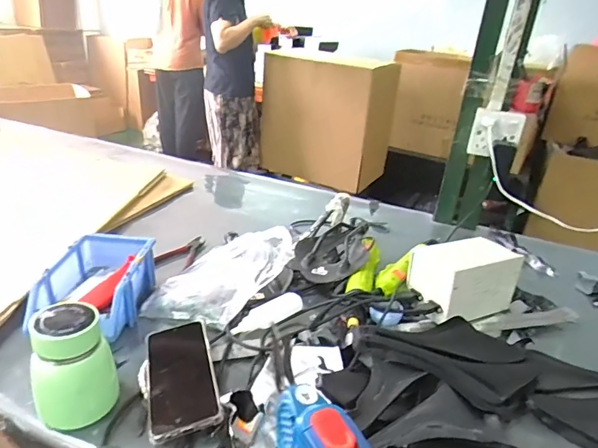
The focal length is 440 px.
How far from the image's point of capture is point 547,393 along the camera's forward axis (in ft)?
1.837

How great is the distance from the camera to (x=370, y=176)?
7.500 ft

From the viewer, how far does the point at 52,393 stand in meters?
0.460

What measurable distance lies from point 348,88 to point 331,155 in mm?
355

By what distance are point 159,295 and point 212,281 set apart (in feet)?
0.274

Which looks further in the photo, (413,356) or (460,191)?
(460,191)

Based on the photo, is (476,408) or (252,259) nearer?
(476,408)

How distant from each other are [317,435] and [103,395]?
0.390 meters

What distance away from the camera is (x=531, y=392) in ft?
1.803

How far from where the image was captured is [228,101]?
2.296 metres

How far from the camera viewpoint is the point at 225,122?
234.1cm

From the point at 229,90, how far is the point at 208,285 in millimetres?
1797

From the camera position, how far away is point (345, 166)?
87.39 inches

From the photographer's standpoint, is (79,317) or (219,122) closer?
(79,317)

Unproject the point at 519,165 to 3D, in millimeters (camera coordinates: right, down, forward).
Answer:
(1174, -311, 2335)

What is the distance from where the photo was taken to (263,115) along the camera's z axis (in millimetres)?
2414

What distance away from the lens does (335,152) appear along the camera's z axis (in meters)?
2.236

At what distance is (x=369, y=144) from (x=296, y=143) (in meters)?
0.424

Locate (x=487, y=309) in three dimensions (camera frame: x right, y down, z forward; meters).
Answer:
(0.287, 0.130, 0.669)

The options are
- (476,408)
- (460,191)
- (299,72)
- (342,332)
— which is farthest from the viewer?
(299,72)

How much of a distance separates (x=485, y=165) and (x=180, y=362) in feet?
2.249

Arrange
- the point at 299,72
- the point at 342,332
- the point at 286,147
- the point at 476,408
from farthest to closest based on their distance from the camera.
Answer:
the point at 286,147
the point at 299,72
the point at 342,332
the point at 476,408

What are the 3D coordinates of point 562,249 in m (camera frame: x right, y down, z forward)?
(0.596, 0.059, 0.992)
